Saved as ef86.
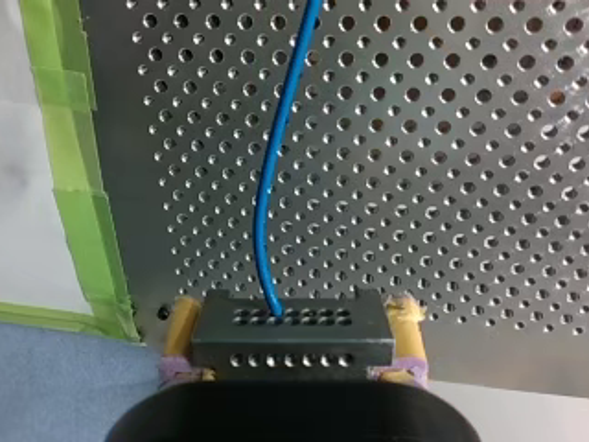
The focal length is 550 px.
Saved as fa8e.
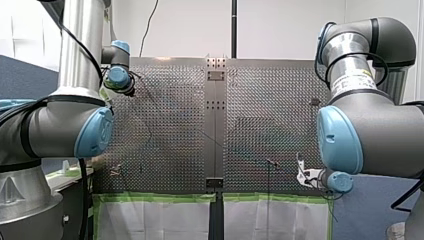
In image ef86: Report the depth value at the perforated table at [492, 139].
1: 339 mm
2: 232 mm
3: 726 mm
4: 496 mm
1
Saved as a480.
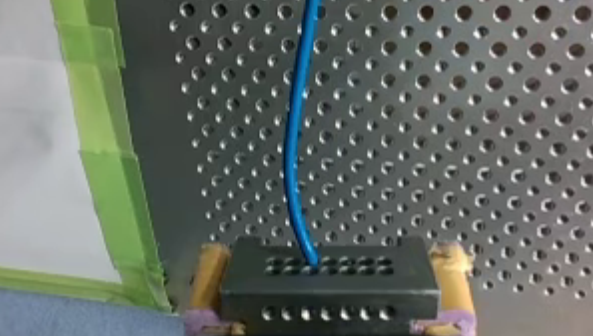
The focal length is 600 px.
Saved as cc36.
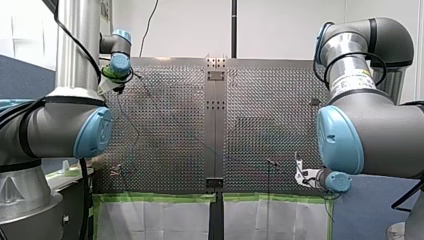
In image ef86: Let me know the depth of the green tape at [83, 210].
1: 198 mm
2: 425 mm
2
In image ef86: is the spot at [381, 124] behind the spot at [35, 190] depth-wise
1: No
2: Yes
1
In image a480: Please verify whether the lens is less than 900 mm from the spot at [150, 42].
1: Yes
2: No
1
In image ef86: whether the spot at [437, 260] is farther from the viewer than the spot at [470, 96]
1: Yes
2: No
1
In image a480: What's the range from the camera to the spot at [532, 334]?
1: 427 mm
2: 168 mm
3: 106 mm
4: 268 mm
1
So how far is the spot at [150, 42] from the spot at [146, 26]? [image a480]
10 mm
